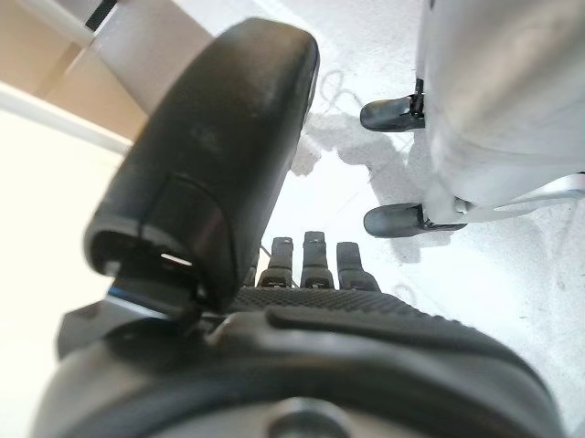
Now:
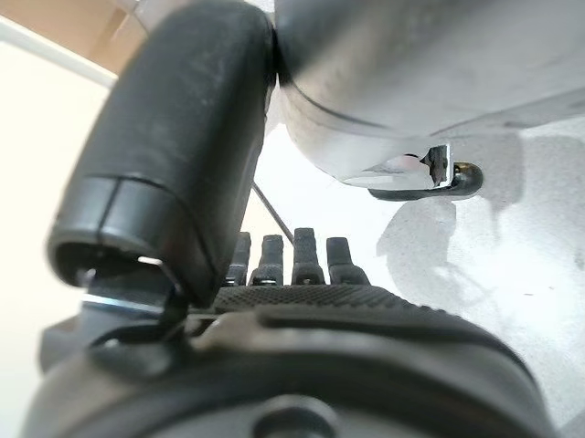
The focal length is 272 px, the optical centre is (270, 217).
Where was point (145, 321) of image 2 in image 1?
moved
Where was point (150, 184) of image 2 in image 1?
moved
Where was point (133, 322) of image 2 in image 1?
moved
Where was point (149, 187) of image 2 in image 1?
moved
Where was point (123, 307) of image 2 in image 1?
moved
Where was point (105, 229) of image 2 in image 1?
moved
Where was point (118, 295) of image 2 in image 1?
moved
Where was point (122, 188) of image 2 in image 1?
moved
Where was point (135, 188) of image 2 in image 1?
moved
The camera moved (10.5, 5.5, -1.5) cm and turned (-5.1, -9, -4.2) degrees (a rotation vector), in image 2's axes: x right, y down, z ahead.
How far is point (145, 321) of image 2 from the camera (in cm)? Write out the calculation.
Same point in image 1: it moved, so can't triangulate
Estimated depth ≈ 4.7 cm
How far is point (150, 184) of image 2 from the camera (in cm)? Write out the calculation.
Same point in image 1: it moved, so can't triangulate
Estimated depth ≈ 4.2 cm
